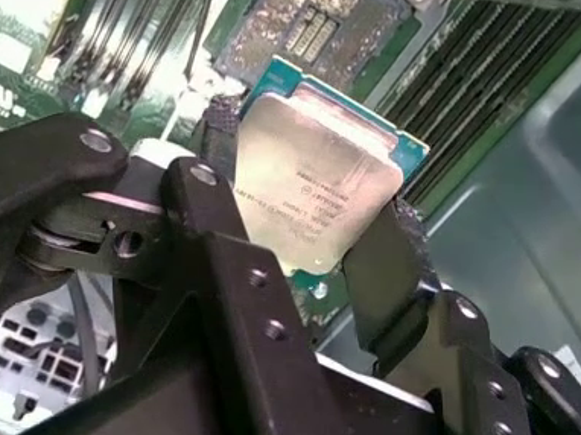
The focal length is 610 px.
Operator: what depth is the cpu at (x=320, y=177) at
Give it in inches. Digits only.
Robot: 5.8
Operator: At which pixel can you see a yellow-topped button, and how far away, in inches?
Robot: Not found
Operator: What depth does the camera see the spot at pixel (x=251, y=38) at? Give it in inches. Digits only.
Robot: 8.9
